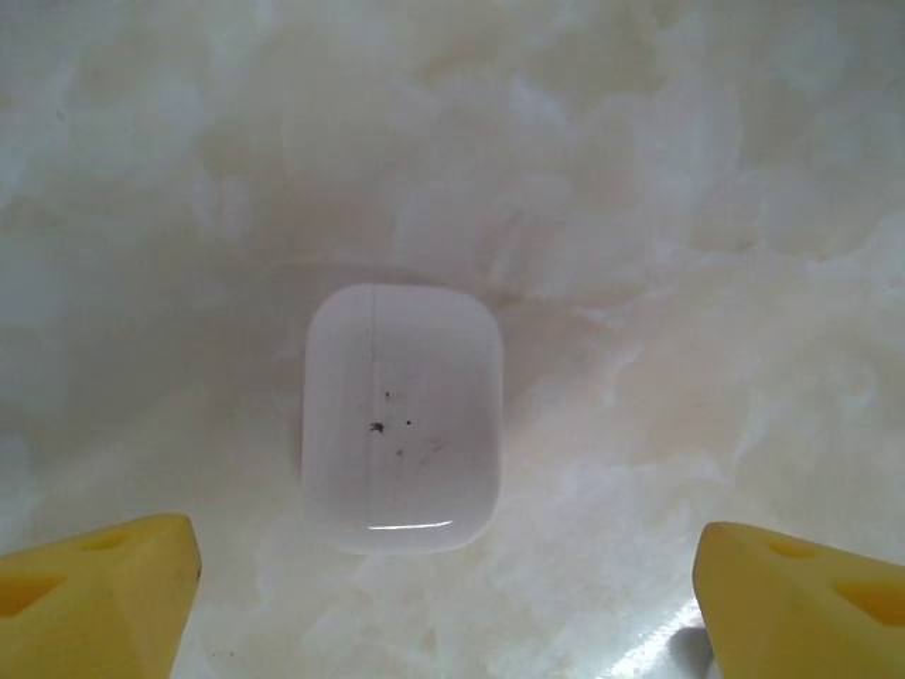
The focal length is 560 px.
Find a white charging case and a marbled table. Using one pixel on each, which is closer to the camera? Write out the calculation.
White charging case: at (403, 418), depth ≈ 11.8 cm
Marbled table: at (679, 212), depth ≈ 14.8 cm
Depths: 11.8 < 14.8
Closer: white charging case
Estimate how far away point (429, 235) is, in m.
0.139
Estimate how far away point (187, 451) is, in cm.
13.1
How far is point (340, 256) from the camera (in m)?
0.136
